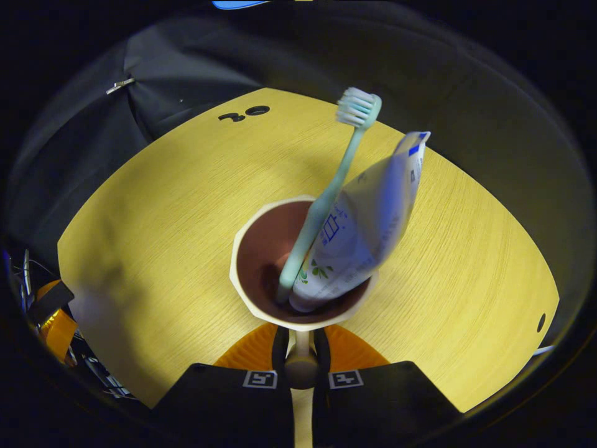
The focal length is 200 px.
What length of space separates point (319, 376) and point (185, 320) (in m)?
0.181

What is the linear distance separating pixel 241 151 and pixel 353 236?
0.311 m

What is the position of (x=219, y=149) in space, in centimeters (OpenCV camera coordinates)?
(-14.7, -15.9, 33.0)

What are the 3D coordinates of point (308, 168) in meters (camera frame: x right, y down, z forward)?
(0.015, -0.095, 0.290)

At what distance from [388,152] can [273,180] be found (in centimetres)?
21.1

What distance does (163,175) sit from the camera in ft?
1.002

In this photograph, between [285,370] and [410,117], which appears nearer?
[285,370]

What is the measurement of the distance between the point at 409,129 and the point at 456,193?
17.6 cm

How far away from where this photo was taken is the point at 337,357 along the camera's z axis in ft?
0.264

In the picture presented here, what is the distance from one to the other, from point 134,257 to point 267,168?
0.841 feet

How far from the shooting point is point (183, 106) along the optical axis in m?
0.560

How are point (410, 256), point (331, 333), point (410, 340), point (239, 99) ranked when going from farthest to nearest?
point (239, 99) > point (410, 256) > point (410, 340) > point (331, 333)

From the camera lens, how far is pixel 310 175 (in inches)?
11.09

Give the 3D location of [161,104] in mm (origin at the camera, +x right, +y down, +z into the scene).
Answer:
(-552, -555, 514)

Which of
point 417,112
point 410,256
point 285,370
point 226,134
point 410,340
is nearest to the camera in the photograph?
point 285,370

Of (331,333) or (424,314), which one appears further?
(424,314)

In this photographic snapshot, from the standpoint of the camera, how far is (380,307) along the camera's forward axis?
0.185m

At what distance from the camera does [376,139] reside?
0.330m

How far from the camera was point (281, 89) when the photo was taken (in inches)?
18.65

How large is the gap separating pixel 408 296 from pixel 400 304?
15 mm

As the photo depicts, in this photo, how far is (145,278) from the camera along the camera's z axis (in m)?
0.197

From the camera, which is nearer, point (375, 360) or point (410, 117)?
point (375, 360)

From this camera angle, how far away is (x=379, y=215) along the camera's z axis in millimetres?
69
